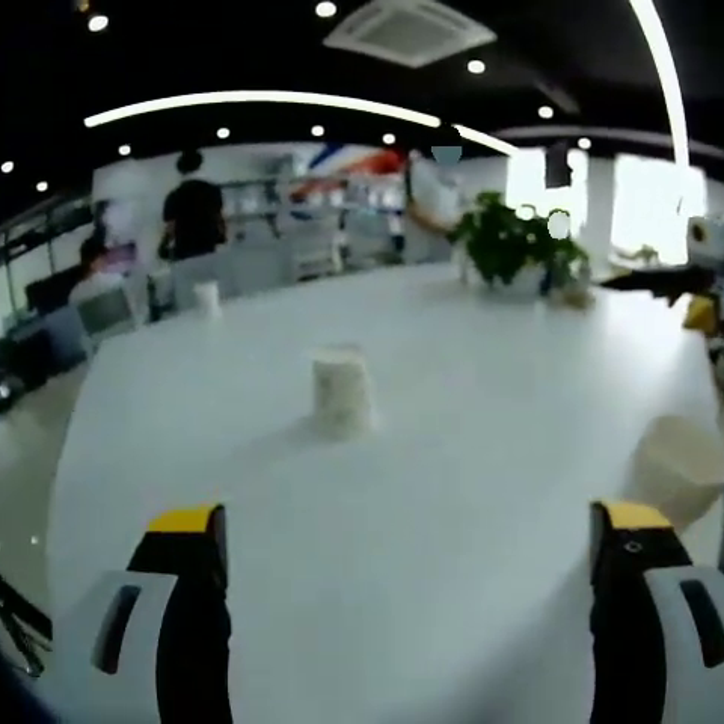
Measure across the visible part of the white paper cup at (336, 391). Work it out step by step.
Real span ≈ 5.7 cm
Endpoints: (315, 392), (372, 391)
Span in the image = √((372 − 315)² + (392 − 391)²) = 57 px
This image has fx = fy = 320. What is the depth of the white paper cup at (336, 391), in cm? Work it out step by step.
Distance = focal length × real span / span in the image = 320 × 5.7 / 57 = 32.0 cm
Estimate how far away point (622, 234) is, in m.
3.923
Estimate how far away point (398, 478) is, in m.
0.273
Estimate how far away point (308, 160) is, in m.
4.296
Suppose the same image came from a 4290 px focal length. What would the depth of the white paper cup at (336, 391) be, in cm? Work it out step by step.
Distance = focal length × real span / span in the image = 4290 × 5.7 / 57 = 429.0 cm
